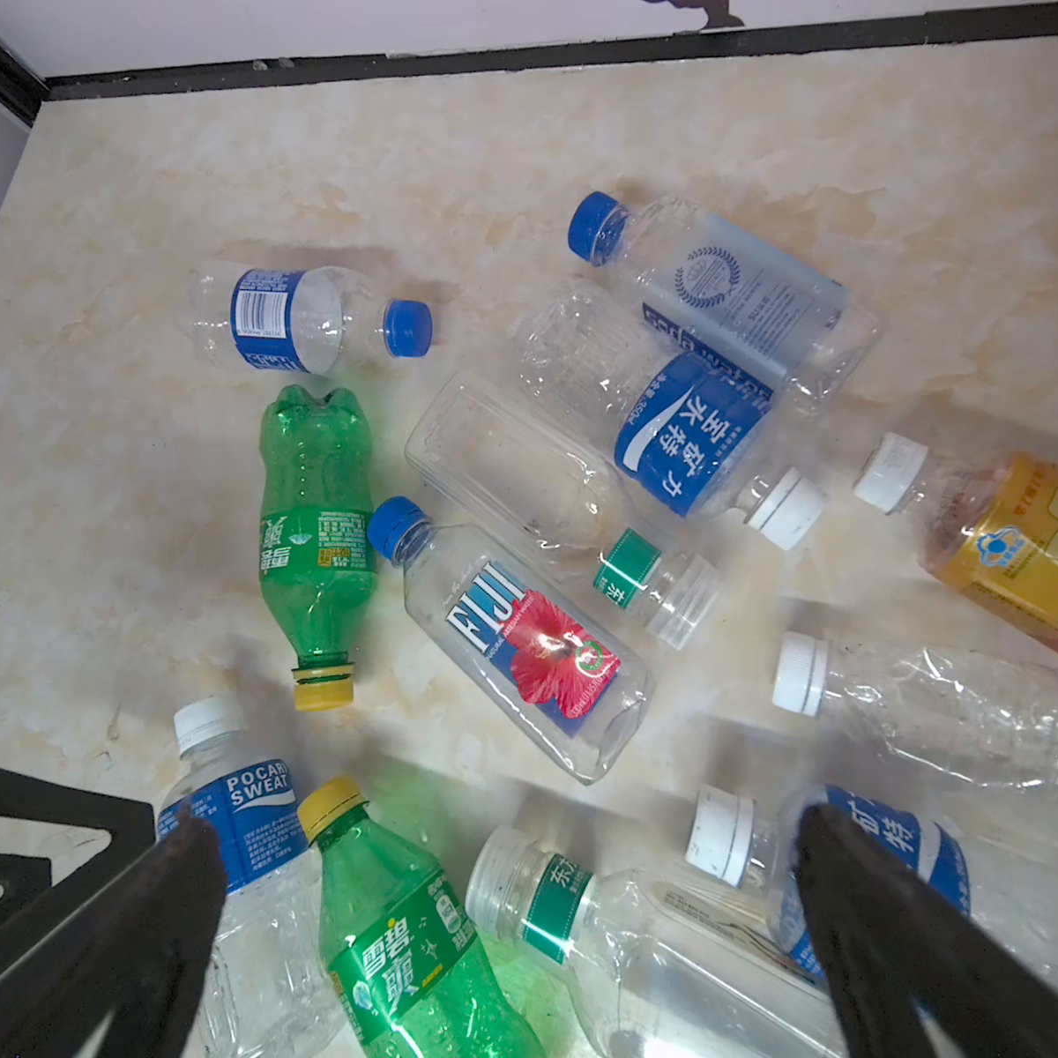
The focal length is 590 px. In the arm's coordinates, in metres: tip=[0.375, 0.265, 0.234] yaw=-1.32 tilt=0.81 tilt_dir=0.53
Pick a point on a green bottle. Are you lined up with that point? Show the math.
Green bottle: at (423, 1001)
Going straight down, the gripper lands at: (615, 750)
Error right in the image ≈ -0.083 m
Error up in the image ≈ -0.089 m
Image right, in the arm's axes = (cos(yaw), sin(yaw)) = (cos(-1.32), sin(-1.32)) = (0.248, -0.969)
Image up, in the arm's axes = (-sin(yaw), cos(yaw)) = (0.969, 0.248)
Move = error right × image right + error up × image up = -0.083 × (0.248, -0.969) + (-0.089) × (0.969, 0.248) = (-0.107, 0.058) m
Goal = tip + move = (0.375, 0.265) + (-0.107, 0.058) = (0.268, 0.323) m
Length of the move = √((-0.107)² + 0.058²) = 0.122 m
Lined up (within 0.02 m)? 0.122 ≥ 0.02, so no
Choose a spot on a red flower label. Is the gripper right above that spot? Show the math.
Red flower label: at (564, 666)
Going straight down, the gripper lands at: (615, 750)
Error right in the image ≈ -0.020 m
Error up in the image ≈ 0.033 m
Image right, in the arm's axes = (cos(yaw), sin(yaw)) = (cos(-1.32), sin(-1.32)) = (0.248, -0.969)
Image up, in the arm's axes = (-sin(yaw), cos(yaw)) = (0.969, 0.248)
Move = error right × image right + error up × image up = -0.020 × (0.248, -0.969) + 0.033 × (0.969, 0.248) = (0.027, 0.028) m
Goal = tip + move = (0.375, 0.265) + (0.027, 0.028) = (0.402, 0.293) m
Length of the move = √(0.027² + 0.028²) = 0.039 m
Lined up (within 0.02 m)? 0.039 ≥ 0.02, so no
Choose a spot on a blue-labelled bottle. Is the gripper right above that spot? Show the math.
Blue-labelled bottle: at (312, 321)
Going straight down, the gripper lands at: (615, 750)
Error right in the image ≈ -0.158 m
Error up in the image ≈ 0.216 m
Image right, in the arm's axes = (cos(yaw), sin(yaw)) = (cos(-1.32), sin(-1.32)) = (0.248, -0.969)
Image up, in the arm's axes = (-sin(yaw), cos(yaw)) = (0.969, 0.248)
Move = error right × image right + error up × image up = -0.158 × (0.248, -0.969) + 0.216 × (0.969, 0.248) = (0.170, 0.207) m
Goal = tip + move = (0.375, 0.265) + (0.170, 0.207) = (0.545, 0.472) m
Length of the move = √(0.170² + 0.207²) = 0.268 m
Lined up (within 0.02 m)? 0.268 ≥ 0.02, so no
